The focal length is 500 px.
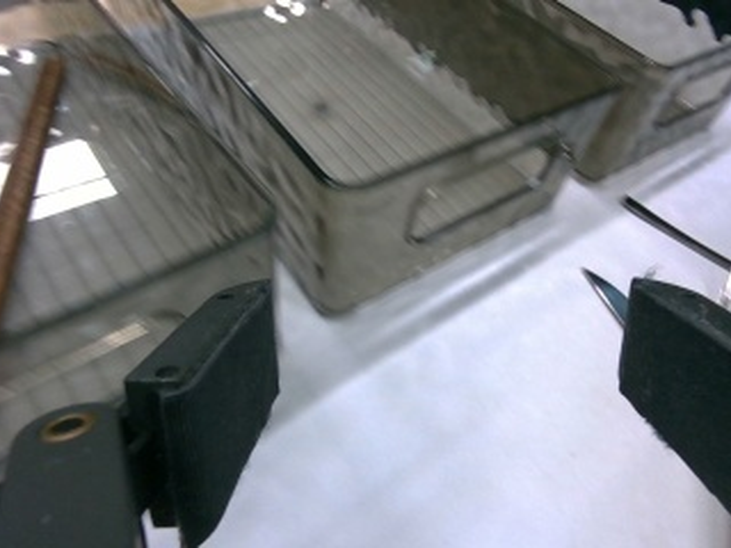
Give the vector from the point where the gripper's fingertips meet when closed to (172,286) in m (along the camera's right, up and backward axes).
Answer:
(-0.069, 0.003, -0.019)

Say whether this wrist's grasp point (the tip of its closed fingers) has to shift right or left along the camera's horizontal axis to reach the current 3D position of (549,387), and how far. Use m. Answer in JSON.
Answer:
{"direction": "right", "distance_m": 0.056}

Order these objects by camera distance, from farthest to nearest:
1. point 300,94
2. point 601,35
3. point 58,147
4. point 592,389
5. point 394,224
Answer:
point 300,94
point 58,147
point 601,35
point 592,389
point 394,224

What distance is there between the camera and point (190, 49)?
200 mm

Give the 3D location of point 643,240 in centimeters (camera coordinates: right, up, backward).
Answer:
(15.2, 1.8, -25.8)

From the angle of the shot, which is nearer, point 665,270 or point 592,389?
point 592,389

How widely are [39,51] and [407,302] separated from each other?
263 millimetres

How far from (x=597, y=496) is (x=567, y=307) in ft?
0.278

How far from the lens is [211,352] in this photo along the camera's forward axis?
0.242 ft

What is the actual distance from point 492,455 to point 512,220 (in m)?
0.116

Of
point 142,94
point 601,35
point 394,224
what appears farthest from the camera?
point 142,94

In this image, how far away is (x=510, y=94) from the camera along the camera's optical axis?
0.861ft

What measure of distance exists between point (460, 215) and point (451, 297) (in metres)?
0.037

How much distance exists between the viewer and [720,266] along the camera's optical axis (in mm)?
252

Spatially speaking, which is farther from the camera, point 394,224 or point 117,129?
point 117,129

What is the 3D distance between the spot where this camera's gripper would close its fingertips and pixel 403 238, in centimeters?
8.0

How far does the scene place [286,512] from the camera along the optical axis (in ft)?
0.535

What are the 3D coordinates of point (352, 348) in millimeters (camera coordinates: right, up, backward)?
(-5, -30, -202)

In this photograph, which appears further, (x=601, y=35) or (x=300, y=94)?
(x=300, y=94)

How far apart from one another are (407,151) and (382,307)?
0.107 m

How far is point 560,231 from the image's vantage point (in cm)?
25.5

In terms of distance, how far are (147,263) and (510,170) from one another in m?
0.164

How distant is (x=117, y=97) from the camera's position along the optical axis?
0.281 metres

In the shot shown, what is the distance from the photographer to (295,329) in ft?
0.672

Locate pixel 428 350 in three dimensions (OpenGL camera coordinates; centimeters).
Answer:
(2.7, -3.2, -20.4)

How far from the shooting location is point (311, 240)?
0.182m

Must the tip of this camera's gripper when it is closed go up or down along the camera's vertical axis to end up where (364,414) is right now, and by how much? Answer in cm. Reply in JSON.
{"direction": "down", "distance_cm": 4.6}
